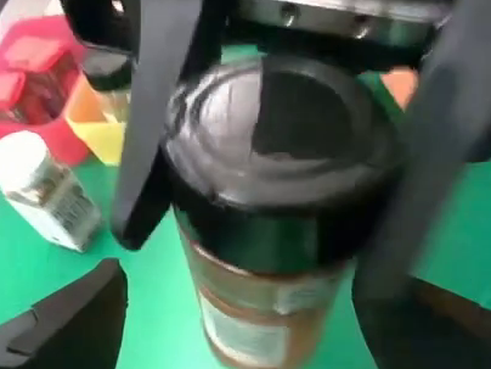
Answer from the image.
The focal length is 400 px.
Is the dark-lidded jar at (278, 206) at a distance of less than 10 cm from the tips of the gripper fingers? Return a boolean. True
